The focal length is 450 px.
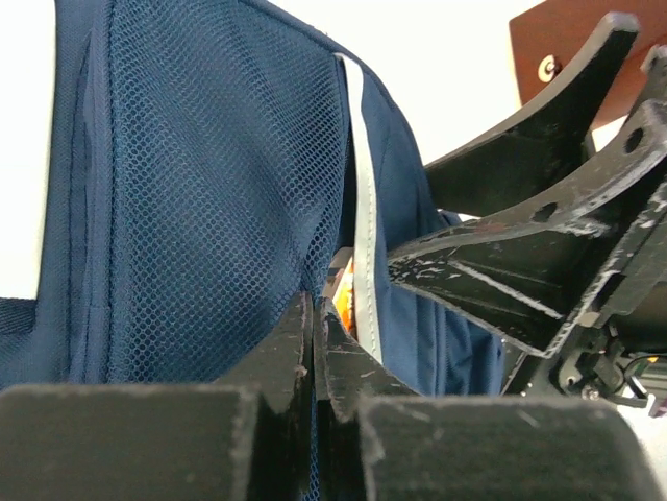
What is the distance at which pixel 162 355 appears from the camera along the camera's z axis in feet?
0.40

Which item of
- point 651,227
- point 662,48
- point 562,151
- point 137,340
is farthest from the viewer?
point 562,151

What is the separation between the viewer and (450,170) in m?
0.23

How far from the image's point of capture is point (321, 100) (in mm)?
173

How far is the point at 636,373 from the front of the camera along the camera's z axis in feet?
1.34

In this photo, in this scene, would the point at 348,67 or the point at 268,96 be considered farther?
the point at 348,67

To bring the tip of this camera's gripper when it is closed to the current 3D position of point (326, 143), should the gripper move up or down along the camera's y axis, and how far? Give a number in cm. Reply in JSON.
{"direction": "up", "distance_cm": 6.0}

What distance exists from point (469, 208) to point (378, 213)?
0.273ft

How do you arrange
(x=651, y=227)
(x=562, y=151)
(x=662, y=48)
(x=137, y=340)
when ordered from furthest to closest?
(x=562, y=151)
(x=662, y=48)
(x=651, y=227)
(x=137, y=340)

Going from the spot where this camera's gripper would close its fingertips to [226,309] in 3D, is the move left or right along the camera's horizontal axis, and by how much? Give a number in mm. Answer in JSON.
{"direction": "left", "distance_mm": 25}

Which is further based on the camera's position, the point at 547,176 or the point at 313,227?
the point at 547,176

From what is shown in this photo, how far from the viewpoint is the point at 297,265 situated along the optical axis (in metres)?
0.15

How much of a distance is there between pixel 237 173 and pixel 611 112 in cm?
34.5

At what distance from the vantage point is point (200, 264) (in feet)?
0.43

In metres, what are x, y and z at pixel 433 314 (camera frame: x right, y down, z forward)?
(0.045, 0.029, 0.207)

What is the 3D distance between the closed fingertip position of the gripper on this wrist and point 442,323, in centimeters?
8.5

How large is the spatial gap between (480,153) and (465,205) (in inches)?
1.19

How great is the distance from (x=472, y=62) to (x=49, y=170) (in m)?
0.36

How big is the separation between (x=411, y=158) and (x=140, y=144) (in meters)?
0.12

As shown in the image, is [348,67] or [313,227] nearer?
[313,227]

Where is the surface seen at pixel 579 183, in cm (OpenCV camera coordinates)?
(7.9, -2.1, 14.6)

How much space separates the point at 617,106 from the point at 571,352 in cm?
19.9

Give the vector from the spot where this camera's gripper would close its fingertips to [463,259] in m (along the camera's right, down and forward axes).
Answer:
(0.058, -0.016, 0.032)

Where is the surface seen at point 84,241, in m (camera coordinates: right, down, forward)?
(-0.073, -0.003, 0.127)

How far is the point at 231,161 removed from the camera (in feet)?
0.48

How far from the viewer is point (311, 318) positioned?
12.3cm

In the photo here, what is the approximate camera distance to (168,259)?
0.13 meters
